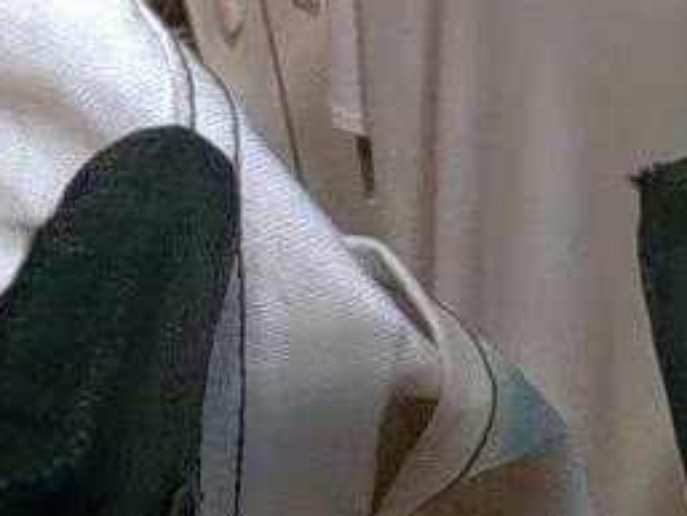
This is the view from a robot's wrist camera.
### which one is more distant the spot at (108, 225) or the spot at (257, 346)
the spot at (257, 346)

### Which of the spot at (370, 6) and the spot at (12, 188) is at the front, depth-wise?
the spot at (12, 188)

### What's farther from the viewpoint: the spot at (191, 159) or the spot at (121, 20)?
the spot at (121, 20)

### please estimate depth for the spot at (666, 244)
approximately 96 millimeters

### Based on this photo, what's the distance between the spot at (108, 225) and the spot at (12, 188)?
approximately 56 millimeters

